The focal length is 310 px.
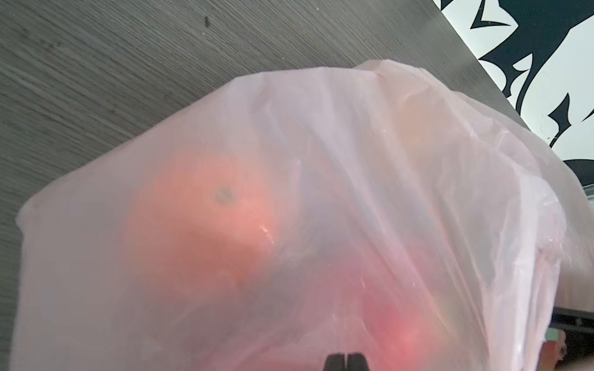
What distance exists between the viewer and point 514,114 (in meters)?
0.582

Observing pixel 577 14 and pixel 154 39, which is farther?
pixel 577 14

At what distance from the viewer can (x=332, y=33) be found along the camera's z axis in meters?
0.320

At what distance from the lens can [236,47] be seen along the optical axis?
251 mm

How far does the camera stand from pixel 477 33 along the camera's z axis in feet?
1.753

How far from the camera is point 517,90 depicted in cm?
59.2

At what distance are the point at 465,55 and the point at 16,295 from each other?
60.5 centimetres

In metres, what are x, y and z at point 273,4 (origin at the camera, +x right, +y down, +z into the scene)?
(-0.018, -0.151, 0.286)

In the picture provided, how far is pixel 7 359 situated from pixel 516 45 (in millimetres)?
728

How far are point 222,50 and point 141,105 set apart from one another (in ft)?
0.246

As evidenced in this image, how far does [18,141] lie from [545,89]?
0.782m

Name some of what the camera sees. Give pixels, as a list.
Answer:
- orange [202, 222]

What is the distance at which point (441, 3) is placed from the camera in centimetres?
51.6

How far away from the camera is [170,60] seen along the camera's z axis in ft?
0.723

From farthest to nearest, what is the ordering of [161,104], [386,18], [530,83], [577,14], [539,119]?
[539,119] > [530,83] > [577,14] > [386,18] > [161,104]

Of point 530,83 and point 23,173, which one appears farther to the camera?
point 530,83

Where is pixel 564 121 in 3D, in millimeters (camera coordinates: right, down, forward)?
(606, -137, 614)

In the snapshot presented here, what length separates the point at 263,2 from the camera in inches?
11.02
